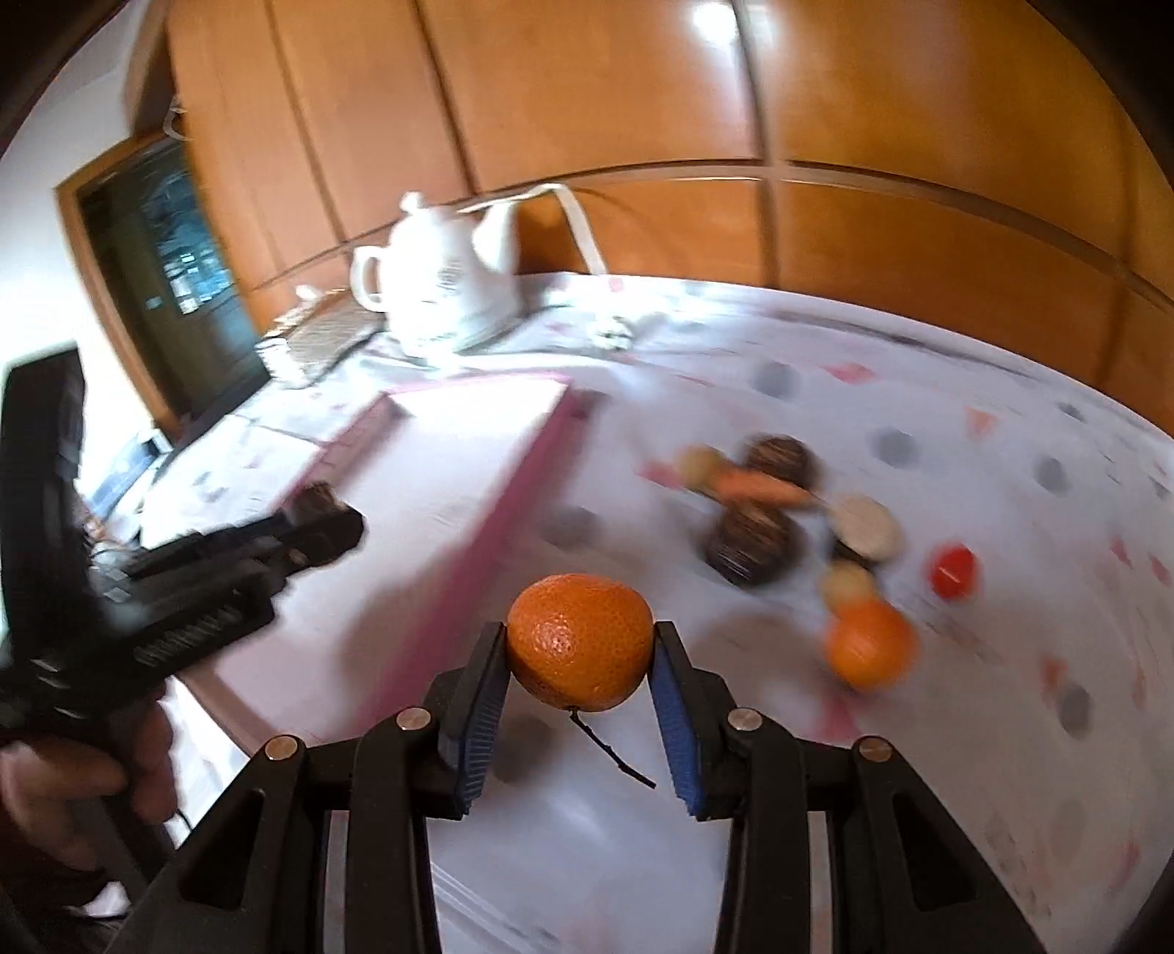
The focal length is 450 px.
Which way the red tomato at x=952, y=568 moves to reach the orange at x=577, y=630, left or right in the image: left.
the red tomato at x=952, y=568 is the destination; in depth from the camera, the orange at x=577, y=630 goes farther
